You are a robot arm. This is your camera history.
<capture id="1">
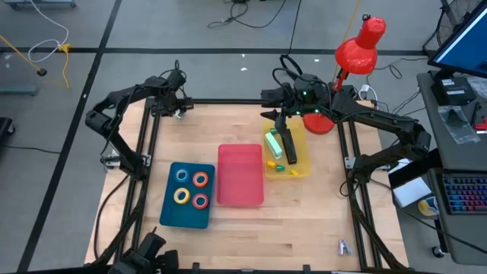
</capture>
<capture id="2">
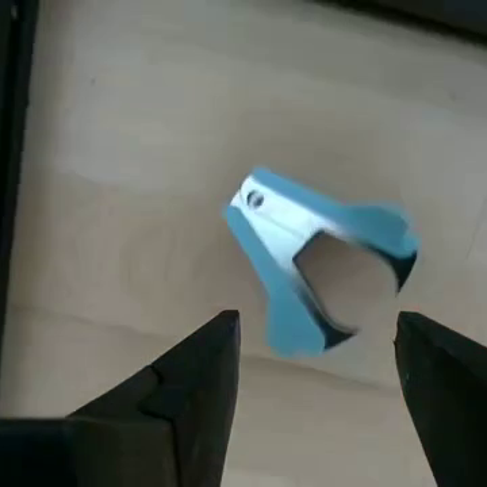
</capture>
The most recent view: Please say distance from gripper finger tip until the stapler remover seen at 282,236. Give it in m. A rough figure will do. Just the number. 0.03
